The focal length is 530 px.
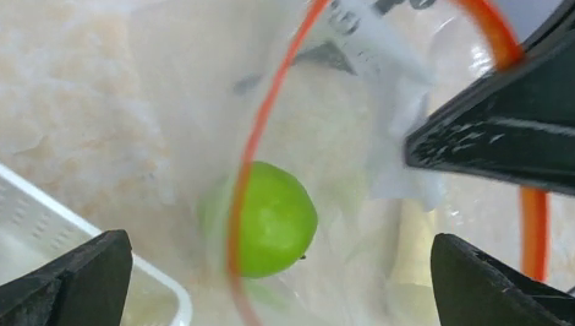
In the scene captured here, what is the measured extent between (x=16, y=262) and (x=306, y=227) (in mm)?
196

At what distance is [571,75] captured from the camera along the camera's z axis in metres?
0.191

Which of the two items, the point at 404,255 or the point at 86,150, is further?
the point at 404,255

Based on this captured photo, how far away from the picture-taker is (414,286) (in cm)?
45.8

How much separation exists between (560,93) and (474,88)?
3.2 centimetres

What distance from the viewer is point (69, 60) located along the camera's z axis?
416mm

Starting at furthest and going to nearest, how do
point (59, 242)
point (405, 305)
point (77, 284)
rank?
point (405, 305) → point (59, 242) → point (77, 284)

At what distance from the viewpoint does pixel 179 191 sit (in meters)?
0.424

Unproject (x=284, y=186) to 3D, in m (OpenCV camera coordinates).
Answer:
(-0.002, 0.014, 0.308)

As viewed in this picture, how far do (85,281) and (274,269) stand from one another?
19.7 cm

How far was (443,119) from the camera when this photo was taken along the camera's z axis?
213 millimetres

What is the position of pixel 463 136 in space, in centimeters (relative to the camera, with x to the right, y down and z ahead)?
(7.0, -1.0, 21.2)

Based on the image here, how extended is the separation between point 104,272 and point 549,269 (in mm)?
622

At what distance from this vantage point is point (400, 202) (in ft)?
1.758

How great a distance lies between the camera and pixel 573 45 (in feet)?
0.611

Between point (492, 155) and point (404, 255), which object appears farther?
point (404, 255)

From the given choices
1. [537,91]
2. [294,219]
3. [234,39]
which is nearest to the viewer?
[537,91]

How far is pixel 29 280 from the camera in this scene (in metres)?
0.103

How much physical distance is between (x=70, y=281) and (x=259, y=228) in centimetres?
18.8

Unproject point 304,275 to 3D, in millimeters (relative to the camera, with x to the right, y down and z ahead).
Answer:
(14, 97, 456)

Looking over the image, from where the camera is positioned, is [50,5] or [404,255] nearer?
[50,5]

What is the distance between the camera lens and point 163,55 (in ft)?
1.514

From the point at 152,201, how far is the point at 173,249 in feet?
0.133
